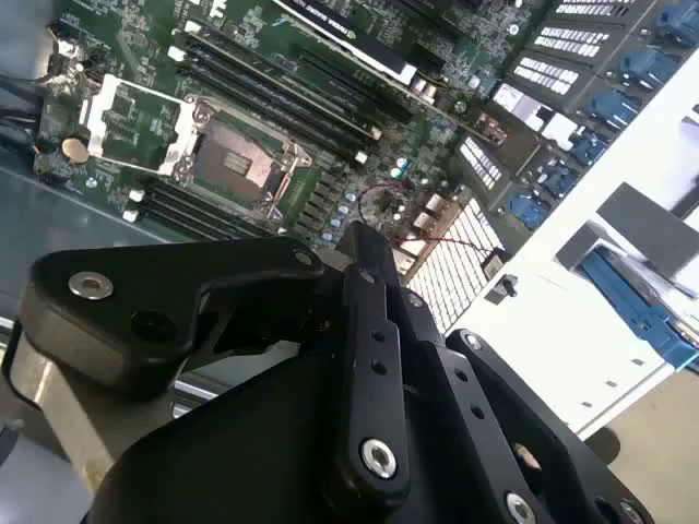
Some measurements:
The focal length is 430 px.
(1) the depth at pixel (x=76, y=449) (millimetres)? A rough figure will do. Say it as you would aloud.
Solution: sixty-five millimetres
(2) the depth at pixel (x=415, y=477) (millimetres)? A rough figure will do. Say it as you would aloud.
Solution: seventy millimetres
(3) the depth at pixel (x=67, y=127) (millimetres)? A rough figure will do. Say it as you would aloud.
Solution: three hundred twenty-eight millimetres
